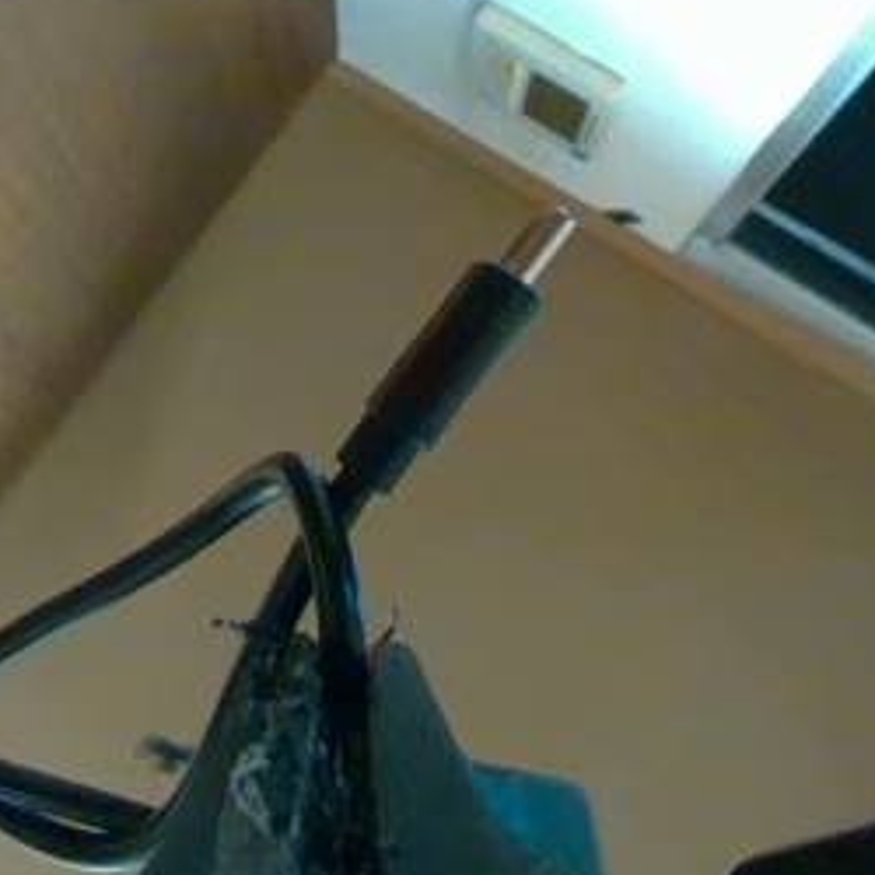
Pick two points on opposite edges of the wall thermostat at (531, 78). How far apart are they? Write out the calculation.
Actual size ≈ 11.7 cm
Edges: (475, 47), (606, 121)
Size in pixels = √((606 − 475)² + (121 − 47)²) = 150 px
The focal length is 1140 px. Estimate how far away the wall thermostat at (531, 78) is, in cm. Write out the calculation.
Distance = focal length × actual size ÷ size in pixels = 1140 × 11.7 ÷ 150 = 88.9 cm
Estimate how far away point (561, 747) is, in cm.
89.1
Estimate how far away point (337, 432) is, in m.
0.976
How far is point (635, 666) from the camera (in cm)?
90.7
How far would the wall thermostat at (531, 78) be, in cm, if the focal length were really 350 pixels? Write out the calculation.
Distance = focal length × actual size ÷ size in pixels = 350 × 11.7 ÷ 150 = 27.3 cm
